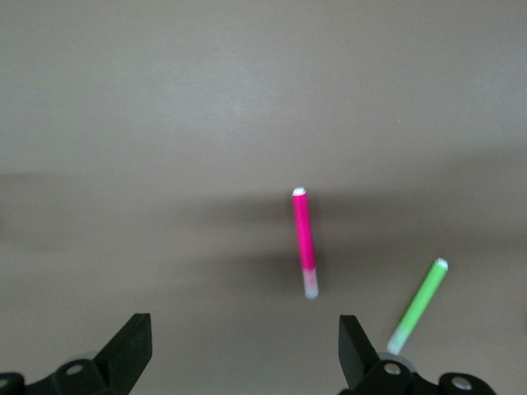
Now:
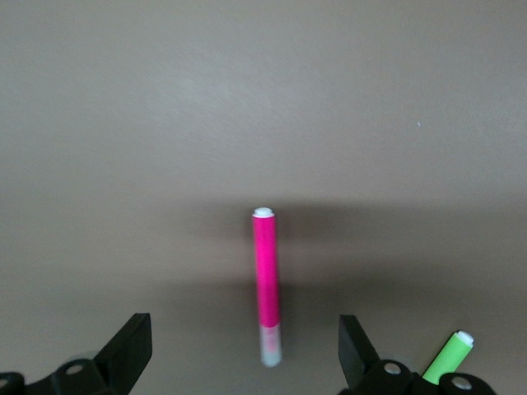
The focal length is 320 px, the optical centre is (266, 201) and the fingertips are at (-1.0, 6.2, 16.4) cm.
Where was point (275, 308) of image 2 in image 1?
[312, 256]
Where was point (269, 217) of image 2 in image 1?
[304, 195]
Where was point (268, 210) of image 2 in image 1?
[302, 189]
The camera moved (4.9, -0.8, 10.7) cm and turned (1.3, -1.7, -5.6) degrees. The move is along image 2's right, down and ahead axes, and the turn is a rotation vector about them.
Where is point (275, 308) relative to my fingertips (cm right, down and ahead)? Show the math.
In image 1: (312, 256)
Lens distortion: small
With the camera's turn undone = (312, 256) rotated by (-1.3, 1.7, 5.6) degrees = (316, 268)
Shift in x = 316 - 275 = 41 px
Pixels from centre = 316 - 266 = 50 px
Depth = (focal length * move right - pixels from centre * move ahead) / shift = (320 * 4.9 - 50 * 10.7) / 41 = (1568 - 535) / 41 = 1033 / 41 = 25.2 cm
Right of the camera = (x - centre x) * depth / focal length = (275 - 266) * 25.2 / 320 = 0.7 cm
Down from the camera = (y - centre y) * depth / focal length = (308 - 201) * 25.2 / 320 = 8.4 cm
From the fingertips = (right, down, depth) - fingertips = (0.7, 8.4, 25.2) - (-1.0, 6.2, 16.4) = (1.7, 2.2, 8.8) cm
Between the fingers? no
